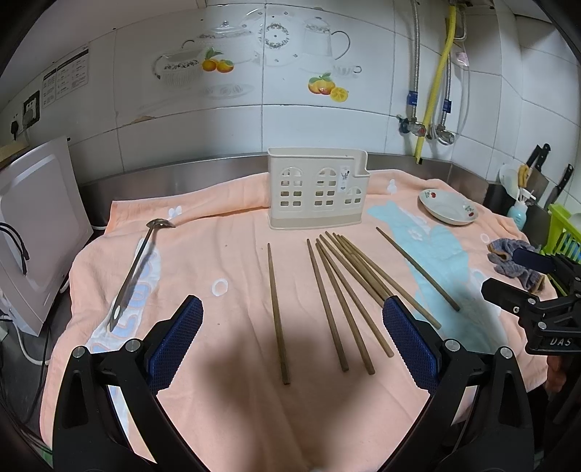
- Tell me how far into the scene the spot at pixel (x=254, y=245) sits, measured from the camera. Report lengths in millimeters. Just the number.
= 377
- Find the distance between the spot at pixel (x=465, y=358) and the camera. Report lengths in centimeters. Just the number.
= 5.2
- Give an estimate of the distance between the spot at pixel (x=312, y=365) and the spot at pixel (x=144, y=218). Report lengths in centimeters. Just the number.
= 44.3
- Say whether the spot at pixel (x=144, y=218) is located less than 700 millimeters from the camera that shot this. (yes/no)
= Yes
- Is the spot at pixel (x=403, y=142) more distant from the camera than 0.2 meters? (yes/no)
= Yes
